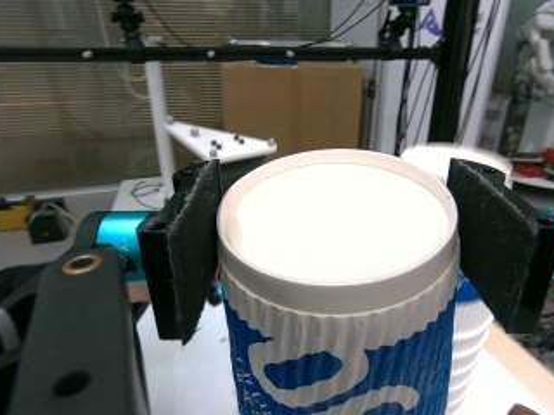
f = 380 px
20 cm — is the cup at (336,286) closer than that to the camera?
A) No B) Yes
B)
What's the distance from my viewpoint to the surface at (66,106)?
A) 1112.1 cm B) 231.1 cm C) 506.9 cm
B)
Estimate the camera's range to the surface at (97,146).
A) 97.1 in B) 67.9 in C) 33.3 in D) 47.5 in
A)
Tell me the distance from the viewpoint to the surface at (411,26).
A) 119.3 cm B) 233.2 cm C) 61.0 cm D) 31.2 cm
A)
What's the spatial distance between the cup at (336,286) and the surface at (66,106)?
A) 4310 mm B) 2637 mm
B)
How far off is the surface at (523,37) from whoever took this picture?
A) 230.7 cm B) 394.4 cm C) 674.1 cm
A)
